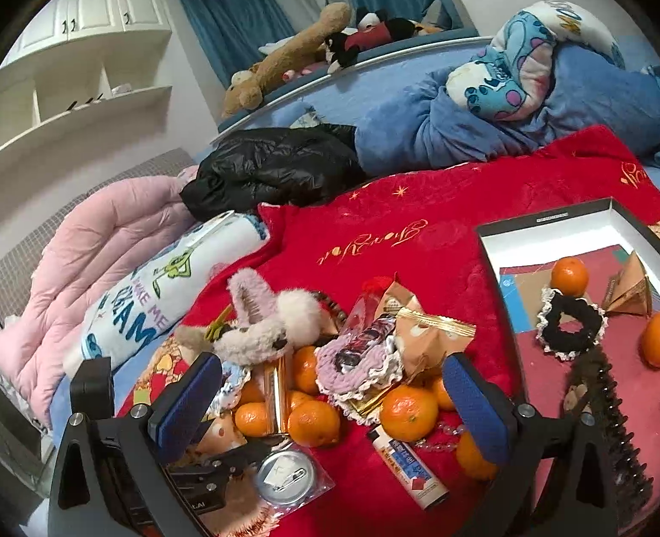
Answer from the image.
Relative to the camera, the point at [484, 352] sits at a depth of 18 cm.
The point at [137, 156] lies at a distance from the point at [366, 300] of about 169 cm.
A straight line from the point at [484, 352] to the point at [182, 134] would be 186 cm long.
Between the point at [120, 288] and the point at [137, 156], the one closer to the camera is the point at [120, 288].
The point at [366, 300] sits 27 cm from the camera.
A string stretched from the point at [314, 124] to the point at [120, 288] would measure 99 cm.
